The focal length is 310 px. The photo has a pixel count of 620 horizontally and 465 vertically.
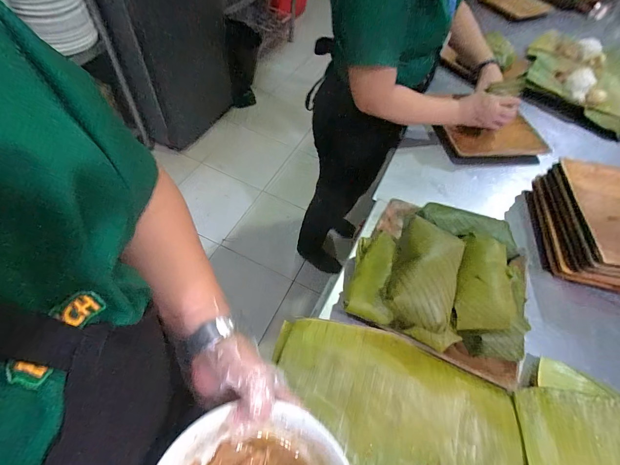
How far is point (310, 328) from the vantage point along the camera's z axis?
0.43 meters

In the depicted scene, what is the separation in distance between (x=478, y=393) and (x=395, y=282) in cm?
18.9

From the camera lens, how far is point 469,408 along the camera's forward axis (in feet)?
1.32

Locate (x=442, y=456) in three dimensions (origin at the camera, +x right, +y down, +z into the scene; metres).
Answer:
(0.162, 0.274, 0.376)

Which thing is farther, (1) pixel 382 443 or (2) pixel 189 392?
(1) pixel 382 443

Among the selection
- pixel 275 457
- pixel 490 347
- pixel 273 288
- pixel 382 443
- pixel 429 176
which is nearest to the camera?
pixel 275 457

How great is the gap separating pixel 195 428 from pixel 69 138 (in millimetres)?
238

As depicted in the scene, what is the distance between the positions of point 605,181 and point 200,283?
2.569 ft

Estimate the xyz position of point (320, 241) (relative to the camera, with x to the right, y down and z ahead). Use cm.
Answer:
(5.4, 4.5, 152.4)

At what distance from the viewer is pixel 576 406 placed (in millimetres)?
430

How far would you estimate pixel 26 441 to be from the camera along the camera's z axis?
0.16 m

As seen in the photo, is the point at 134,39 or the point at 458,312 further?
the point at 134,39

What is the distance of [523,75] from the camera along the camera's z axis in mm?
954

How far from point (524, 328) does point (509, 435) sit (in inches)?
5.32

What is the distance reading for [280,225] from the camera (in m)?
1.66

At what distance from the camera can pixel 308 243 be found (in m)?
1.55

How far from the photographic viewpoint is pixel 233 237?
1.61m

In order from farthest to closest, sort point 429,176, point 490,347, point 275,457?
point 429,176 > point 490,347 > point 275,457

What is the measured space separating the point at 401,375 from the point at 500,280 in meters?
0.18

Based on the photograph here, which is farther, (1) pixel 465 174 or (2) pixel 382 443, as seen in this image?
(1) pixel 465 174

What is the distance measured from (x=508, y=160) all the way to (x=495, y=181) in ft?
0.31

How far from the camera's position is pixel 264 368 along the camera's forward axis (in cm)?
26.7

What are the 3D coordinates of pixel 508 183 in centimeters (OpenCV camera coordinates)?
(44.6, -10.9, 69.3)
